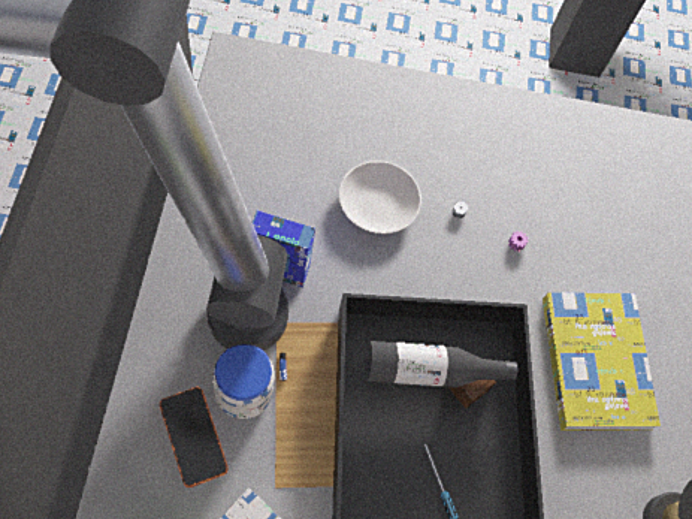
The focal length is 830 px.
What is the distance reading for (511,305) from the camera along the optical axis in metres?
1.328

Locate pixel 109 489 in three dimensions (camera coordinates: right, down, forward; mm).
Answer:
(-344, 335, 1222)

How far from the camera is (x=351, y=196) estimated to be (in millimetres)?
1459

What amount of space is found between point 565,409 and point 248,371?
0.507 meters

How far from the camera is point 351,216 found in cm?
143.2

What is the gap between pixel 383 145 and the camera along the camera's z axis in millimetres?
1522

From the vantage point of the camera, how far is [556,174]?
5.035ft

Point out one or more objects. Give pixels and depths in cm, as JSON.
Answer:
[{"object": "bottle", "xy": [431, 365], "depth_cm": 123.2}, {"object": "jar", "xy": [242, 382], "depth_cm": 119.9}, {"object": "book", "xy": [600, 362], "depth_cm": 135.1}]

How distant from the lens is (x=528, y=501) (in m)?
1.249

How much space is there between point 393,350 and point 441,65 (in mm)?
1786

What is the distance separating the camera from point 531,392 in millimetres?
1270

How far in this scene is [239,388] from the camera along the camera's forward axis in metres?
1.195

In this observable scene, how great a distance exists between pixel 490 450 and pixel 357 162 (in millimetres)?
558

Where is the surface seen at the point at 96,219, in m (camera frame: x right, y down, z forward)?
(-0.365, -0.060, 1.218)
